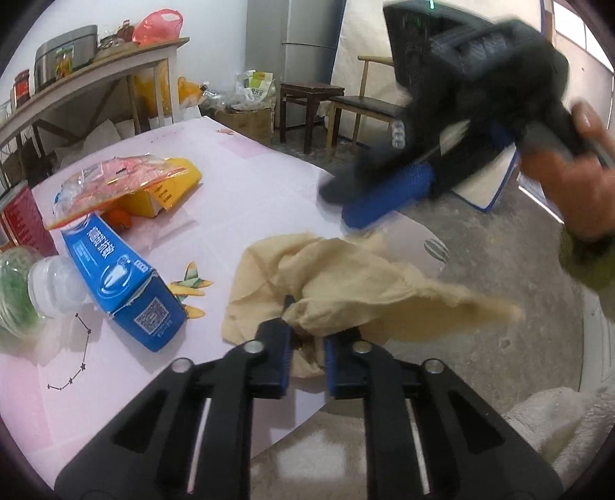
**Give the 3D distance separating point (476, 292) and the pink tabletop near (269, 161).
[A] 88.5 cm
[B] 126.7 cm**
A

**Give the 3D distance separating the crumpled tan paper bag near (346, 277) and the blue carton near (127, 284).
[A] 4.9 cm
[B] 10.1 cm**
B

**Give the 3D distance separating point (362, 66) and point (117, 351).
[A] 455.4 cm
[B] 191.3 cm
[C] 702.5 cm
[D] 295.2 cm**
B

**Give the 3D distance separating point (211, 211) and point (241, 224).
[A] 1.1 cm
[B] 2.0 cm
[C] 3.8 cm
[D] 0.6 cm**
C

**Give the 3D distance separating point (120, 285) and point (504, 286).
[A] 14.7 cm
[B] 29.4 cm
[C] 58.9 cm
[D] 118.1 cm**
D

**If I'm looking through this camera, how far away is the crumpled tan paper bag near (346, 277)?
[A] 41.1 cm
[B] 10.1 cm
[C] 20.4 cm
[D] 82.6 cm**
B

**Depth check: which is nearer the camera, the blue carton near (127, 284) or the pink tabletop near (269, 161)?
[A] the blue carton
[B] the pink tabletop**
A

